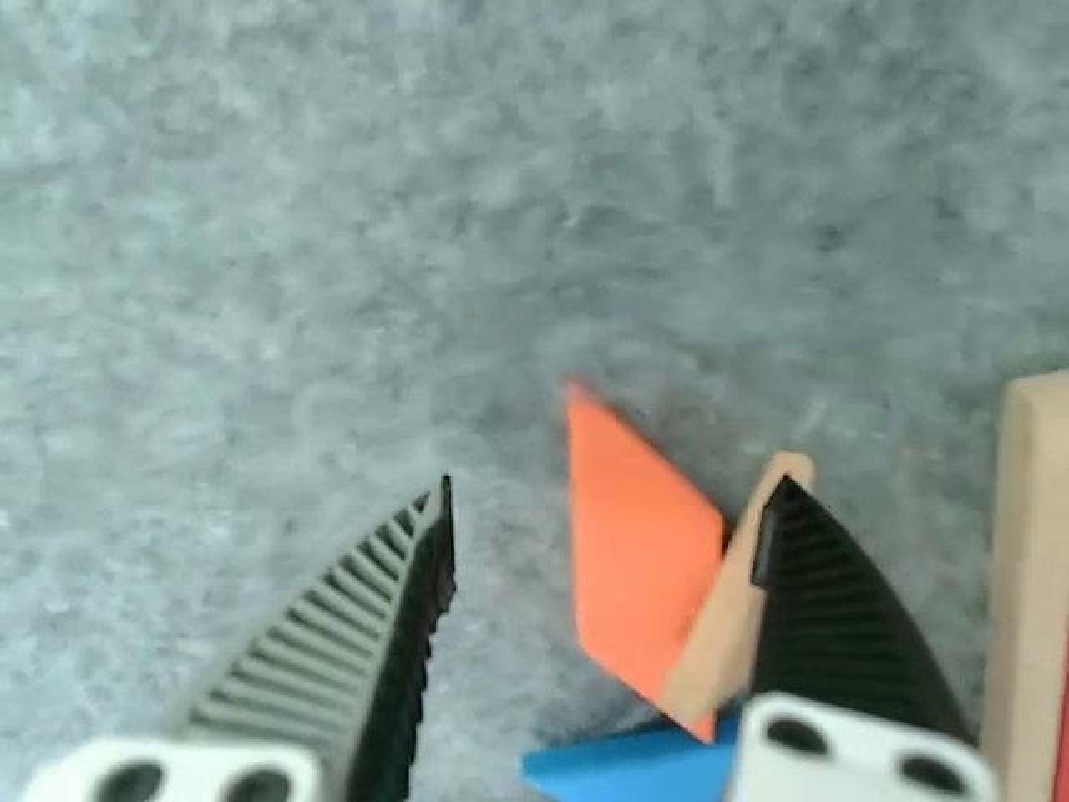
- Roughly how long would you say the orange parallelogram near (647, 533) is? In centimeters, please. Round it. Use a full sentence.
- The maximum extent of the orange parallelogram near (647, 533) is roughly 5 cm.
